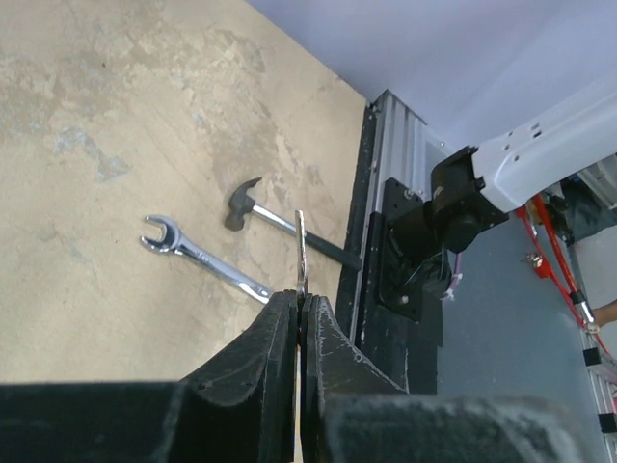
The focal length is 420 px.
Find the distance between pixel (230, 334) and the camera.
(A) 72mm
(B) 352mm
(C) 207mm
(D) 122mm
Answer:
B
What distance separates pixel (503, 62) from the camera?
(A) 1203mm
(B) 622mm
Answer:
B
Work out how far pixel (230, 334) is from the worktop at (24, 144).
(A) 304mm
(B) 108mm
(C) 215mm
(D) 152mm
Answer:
C
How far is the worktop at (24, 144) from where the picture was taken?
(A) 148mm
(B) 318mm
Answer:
B
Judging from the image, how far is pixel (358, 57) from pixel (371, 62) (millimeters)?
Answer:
23mm.
